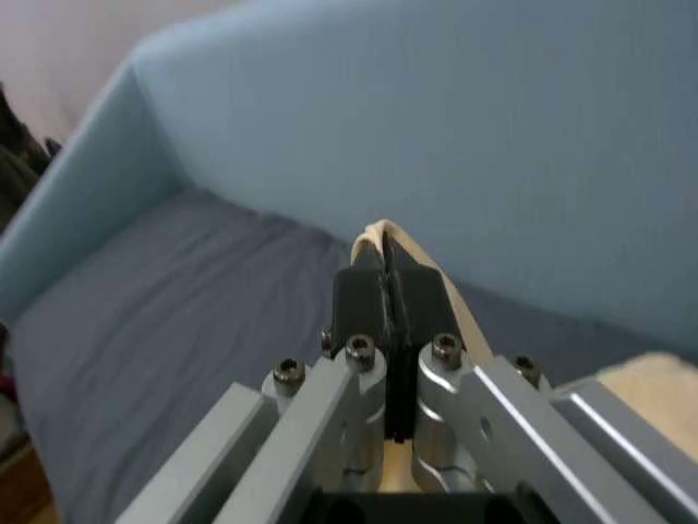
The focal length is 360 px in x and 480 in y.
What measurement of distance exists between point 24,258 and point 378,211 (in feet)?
3.81

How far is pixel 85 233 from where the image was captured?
1194 mm

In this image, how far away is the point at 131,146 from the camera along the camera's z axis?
1.22 meters

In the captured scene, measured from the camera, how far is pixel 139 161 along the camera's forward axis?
1.24m

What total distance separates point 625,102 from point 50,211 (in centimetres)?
145.3

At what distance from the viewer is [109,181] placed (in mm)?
1206

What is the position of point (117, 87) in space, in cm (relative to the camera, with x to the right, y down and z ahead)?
(-76.1, -44.1, 116.8)

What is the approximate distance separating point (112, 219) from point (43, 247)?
204 millimetres

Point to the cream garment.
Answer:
(373, 231)

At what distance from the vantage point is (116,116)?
118.2 cm

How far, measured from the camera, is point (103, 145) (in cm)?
117.8

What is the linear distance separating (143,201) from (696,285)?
1.44 m

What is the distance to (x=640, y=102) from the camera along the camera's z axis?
36.0 cm

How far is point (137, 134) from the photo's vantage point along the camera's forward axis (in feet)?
4.02

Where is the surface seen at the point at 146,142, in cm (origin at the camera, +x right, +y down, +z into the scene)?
(-70.4, -32.4, 124.4)
